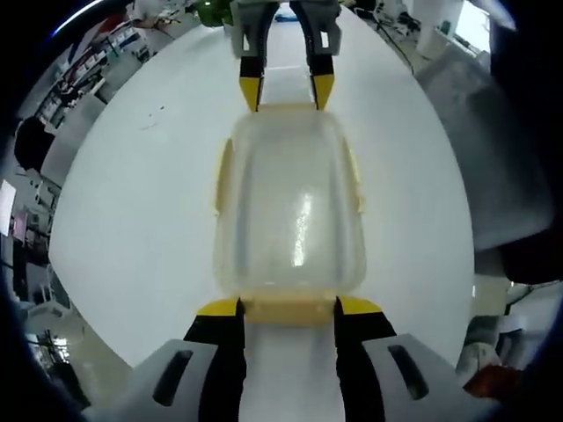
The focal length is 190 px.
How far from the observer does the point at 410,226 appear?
0.615 ft

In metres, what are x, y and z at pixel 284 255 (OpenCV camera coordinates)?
(-0.002, 0.045, 0.184)

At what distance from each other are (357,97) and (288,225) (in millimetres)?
256

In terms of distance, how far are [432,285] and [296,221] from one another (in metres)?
0.188

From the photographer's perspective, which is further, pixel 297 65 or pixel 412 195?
pixel 297 65

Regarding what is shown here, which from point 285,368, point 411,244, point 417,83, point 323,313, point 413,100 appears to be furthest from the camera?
point 417,83

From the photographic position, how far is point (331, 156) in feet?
0.710

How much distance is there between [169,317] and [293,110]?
0.942 ft

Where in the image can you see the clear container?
[288,207]

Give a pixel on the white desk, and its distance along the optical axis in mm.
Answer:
[132, 202], 228 mm

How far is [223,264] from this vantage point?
18.7 cm

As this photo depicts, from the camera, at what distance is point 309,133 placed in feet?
0.735

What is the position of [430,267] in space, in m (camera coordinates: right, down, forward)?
(0.174, 0.070, 0.168)

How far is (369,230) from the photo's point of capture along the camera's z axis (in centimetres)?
19.0

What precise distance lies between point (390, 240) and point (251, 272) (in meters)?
0.155

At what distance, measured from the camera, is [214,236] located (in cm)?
20.0

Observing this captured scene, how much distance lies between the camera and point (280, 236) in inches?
7.52

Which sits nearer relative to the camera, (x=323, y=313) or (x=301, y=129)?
(x=323, y=313)

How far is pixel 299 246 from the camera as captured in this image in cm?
18.6
